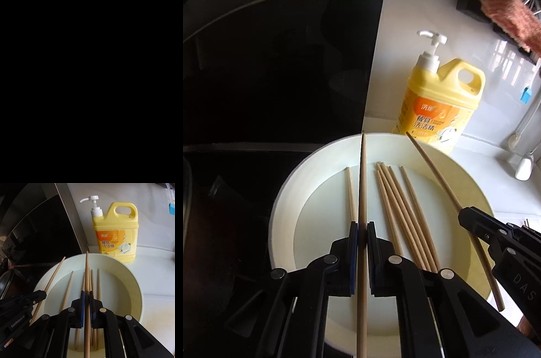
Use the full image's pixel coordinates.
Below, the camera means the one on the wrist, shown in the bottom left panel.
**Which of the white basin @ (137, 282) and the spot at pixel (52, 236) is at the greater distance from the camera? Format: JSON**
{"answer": "spot at pixel (52, 236)"}

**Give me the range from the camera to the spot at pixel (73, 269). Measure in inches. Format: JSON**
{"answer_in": 11.6}

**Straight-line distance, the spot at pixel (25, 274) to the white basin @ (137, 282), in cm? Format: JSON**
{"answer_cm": 60.9}

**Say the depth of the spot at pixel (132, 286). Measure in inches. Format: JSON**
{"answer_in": 6.9}

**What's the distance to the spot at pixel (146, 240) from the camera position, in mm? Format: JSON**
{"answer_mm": 265}

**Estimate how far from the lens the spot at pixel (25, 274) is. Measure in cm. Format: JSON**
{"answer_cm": 45.0}

